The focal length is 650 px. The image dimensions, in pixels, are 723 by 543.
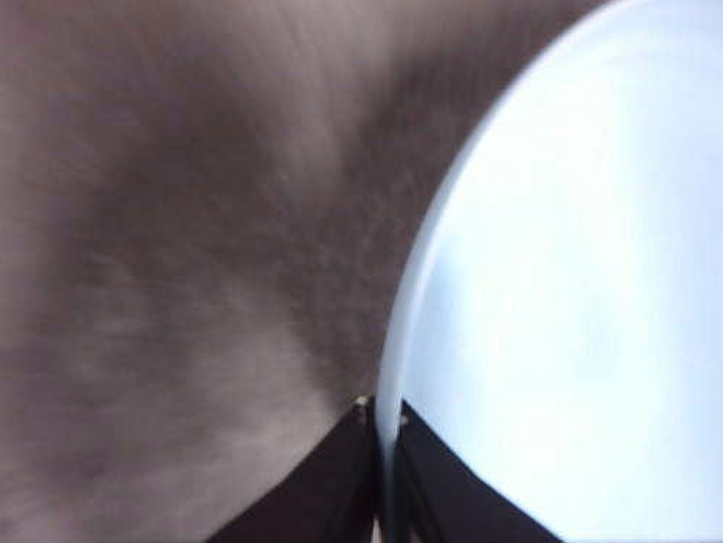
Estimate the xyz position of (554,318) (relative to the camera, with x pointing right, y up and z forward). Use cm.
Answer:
(5.1, -1.2, 17.1)

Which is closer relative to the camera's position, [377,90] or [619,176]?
[619,176]

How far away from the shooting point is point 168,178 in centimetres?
19.8

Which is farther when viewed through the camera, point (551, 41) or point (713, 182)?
point (551, 41)

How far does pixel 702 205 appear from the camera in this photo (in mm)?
190

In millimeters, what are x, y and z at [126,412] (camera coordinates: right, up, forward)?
(-67, -40, 190)

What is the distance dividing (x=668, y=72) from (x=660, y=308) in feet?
0.216

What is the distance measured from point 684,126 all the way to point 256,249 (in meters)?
0.127

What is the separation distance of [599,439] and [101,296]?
0.481ft

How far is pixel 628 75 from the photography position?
0.165 metres

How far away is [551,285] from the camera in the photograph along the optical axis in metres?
0.170

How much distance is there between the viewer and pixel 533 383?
168 millimetres

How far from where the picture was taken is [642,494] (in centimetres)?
18.3

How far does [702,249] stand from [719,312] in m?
0.022

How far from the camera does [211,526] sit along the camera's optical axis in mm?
190

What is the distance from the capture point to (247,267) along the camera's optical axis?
0.651 feet

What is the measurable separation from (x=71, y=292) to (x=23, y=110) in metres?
0.054

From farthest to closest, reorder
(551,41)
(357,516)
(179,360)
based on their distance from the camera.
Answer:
1. (551,41)
2. (179,360)
3. (357,516)

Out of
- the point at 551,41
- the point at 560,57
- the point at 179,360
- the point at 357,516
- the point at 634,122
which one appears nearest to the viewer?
the point at 357,516

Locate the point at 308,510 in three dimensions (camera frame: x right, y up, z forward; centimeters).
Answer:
(-0.7, -3.2, 8.7)

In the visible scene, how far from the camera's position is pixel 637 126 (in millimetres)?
173

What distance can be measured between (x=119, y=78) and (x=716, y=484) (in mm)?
217

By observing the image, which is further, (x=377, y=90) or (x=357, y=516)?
(x=377, y=90)
